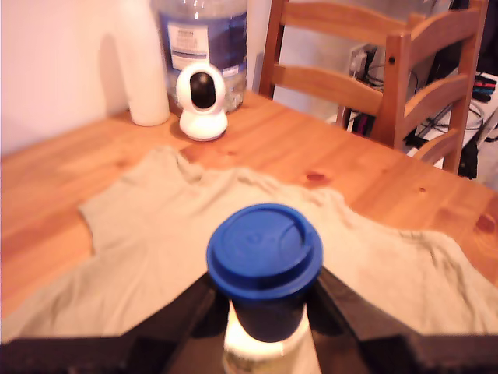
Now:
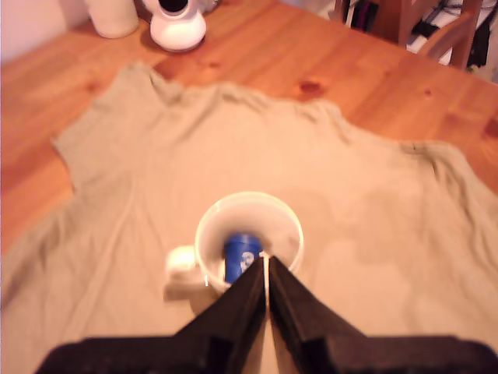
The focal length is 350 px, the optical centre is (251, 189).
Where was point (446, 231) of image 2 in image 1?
[447, 316]
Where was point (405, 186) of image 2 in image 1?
[405, 270]
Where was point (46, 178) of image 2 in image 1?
[68, 240]
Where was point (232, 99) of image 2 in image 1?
[246, 181]
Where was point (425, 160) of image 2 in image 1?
[423, 248]
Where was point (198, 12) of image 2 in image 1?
[222, 111]
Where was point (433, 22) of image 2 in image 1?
[424, 136]
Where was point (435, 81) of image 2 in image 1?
[428, 180]
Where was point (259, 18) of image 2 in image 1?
[273, 119]
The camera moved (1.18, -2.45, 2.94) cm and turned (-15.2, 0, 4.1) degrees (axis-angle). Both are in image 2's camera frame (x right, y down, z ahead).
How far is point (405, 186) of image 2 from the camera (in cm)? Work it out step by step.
In image 1: (405, 270)
Lens distortion: small
With the camera's turn undone = (405, 270) rotated by (15.2, 0, -4.1) degrees = (404, 165)
Shift in y = 165 - 186 = -21 px
Pixels from centre = 165 - 189 = -24 px
Depth = (focal length × move down - pixels from centre × move ahead) / shift = (350 × (-2.45) - (-24) × 2.94) / (-21) = (-857.5 - (-70.56)) / (-21) = -786.94 / (-21) = 37.5 cm
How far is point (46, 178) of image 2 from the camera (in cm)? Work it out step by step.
In image 1: (68, 240)
Lens distortion: small
With the camera's turn undone = (68, 240) rotated by (15.2, 0, -4.1) degrees = (70, 160)
Shift in x = 70 - 46 = 24 px
Pixels from centre = 70 - 251 = -181 px
Depth = (focal length × move right - pixels from centre × move ahead) / shift = (350 × 1.18 - (-181) × 2.94) / 24 = (413 - (-532.14)) / 24 = 945.14 / 24 = 39.4 cm
